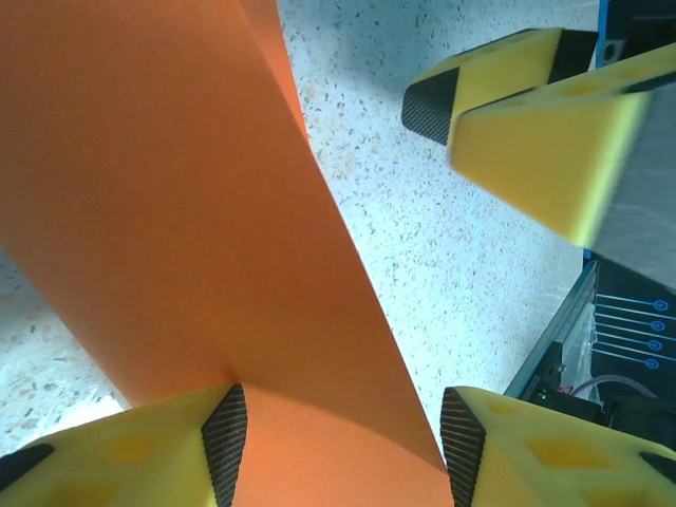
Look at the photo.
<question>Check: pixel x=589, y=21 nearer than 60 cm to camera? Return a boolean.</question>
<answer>true</answer>
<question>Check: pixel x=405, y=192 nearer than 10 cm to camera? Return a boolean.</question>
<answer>false</answer>
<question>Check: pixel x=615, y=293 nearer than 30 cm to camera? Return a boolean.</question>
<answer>false</answer>
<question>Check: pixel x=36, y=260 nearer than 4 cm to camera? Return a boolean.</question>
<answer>false</answer>
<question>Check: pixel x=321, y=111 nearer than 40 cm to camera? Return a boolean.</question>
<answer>true</answer>
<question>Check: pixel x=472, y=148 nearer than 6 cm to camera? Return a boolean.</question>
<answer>false</answer>
